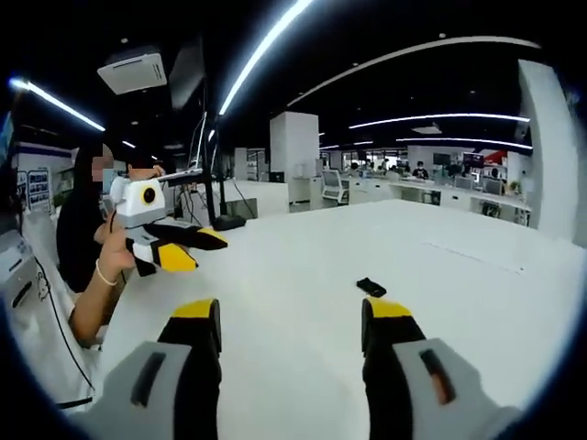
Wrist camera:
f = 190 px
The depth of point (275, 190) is 2.14 m.
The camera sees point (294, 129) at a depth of 4.60 m.
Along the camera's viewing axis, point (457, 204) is 1.58 m out.
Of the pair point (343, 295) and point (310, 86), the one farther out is point (310, 86).
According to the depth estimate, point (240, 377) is 0.11 m from the camera.
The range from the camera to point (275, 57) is 2.31 m.
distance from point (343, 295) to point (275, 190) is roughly 1.98 m
